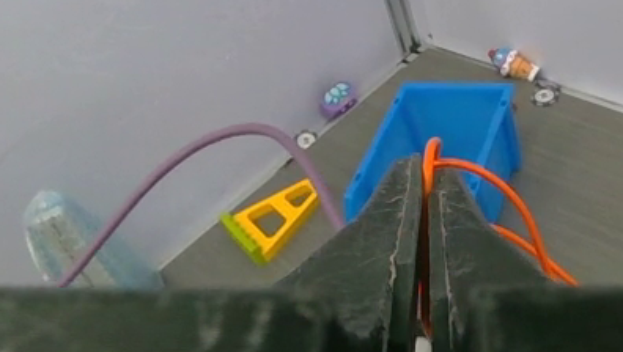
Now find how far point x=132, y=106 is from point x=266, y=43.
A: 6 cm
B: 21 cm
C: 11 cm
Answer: B
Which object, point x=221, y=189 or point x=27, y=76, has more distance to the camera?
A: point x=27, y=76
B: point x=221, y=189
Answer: B
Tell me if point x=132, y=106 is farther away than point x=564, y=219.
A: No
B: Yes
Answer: B
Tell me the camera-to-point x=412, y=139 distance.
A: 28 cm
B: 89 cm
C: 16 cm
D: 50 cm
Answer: B
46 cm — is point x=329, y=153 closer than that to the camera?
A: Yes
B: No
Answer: B
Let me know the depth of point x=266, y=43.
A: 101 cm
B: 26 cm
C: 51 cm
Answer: A
